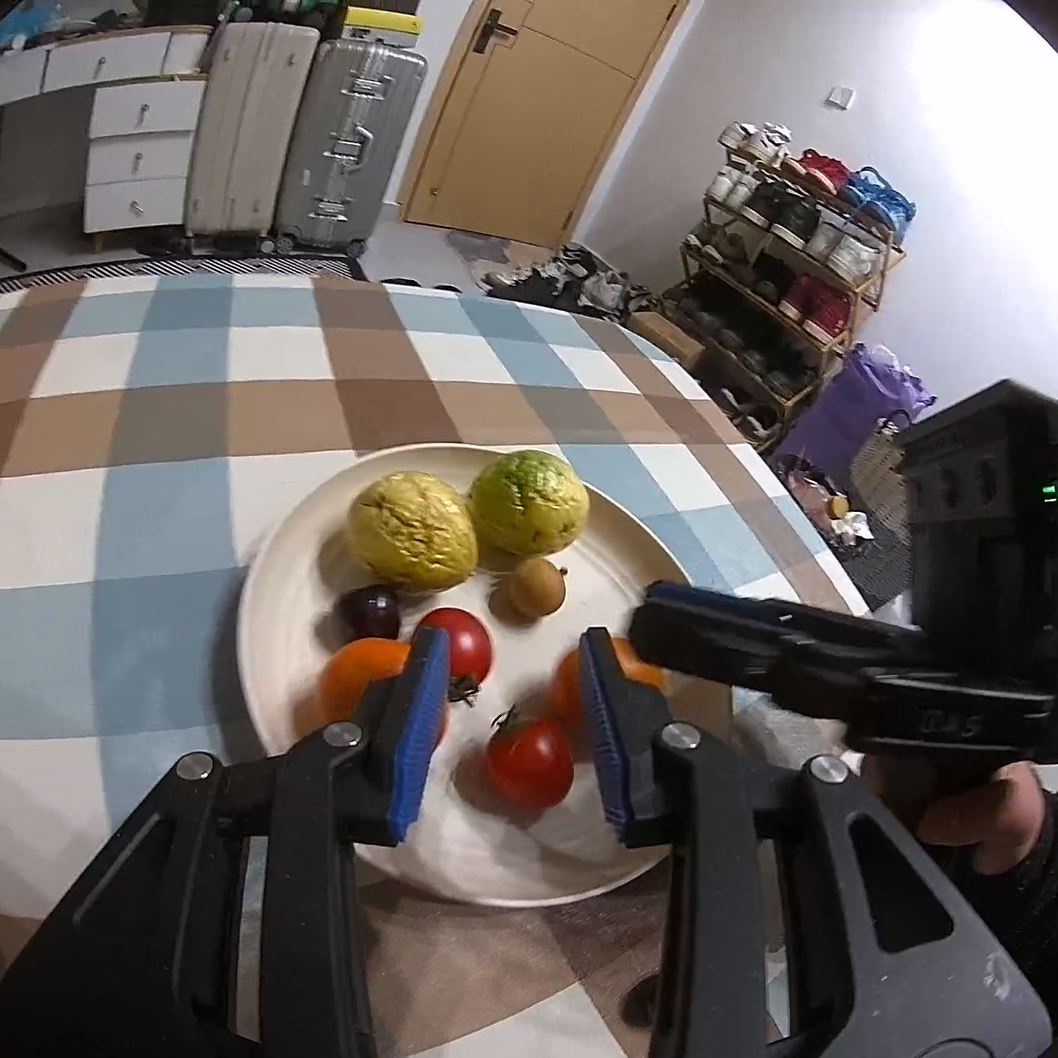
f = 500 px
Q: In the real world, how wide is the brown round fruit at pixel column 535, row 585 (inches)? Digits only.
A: 1.0
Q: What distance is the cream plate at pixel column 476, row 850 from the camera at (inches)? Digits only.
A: 5.4
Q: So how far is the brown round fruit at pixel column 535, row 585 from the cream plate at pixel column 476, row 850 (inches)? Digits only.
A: 4.2
